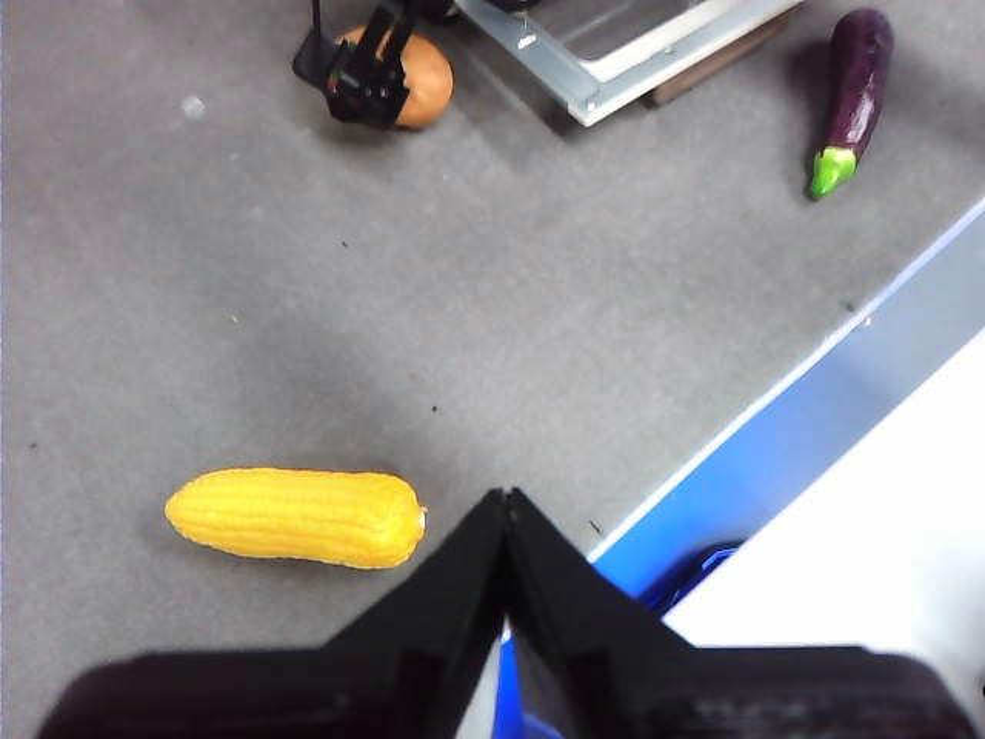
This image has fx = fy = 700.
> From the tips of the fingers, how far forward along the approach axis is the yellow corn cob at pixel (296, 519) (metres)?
0.194 metres in the pointing direction.
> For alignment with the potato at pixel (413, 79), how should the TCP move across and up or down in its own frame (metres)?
To line the gripper up with the potato at pixel (413, 79) in its own frame, it should move 0.062 metres to the left and 0.089 metres up.
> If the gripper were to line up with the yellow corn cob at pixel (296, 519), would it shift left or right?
Looks like left.
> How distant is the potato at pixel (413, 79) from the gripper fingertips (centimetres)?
The fingertips are 41.6 centimetres from the potato at pixel (413, 79).
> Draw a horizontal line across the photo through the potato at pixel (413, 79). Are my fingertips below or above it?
In the photo, the fingertips are below the potato at pixel (413, 79).
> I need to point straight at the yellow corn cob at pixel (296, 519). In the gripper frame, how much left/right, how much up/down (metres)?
In the end effector's frame, pointing the fingers straight at the yellow corn cob at pixel (296, 519) calls for a shift of 0.104 metres to the left and 0.120 metres down.
